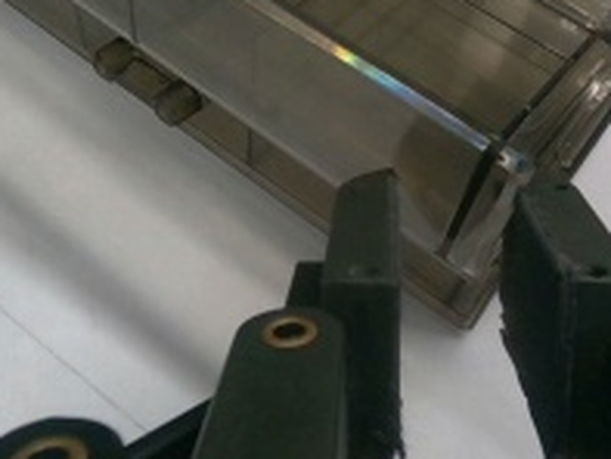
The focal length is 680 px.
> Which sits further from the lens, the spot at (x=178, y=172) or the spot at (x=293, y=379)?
the spot at (x=178, y=172)
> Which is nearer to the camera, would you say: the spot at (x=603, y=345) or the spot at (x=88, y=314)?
the spot at (x=603, y=345)
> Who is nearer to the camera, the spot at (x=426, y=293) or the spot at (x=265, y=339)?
the spot at (x=265, y=339)
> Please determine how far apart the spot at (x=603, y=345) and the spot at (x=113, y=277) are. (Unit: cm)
about 14.4 centimeters
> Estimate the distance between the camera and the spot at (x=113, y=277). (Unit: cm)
about 18.9 centimeters
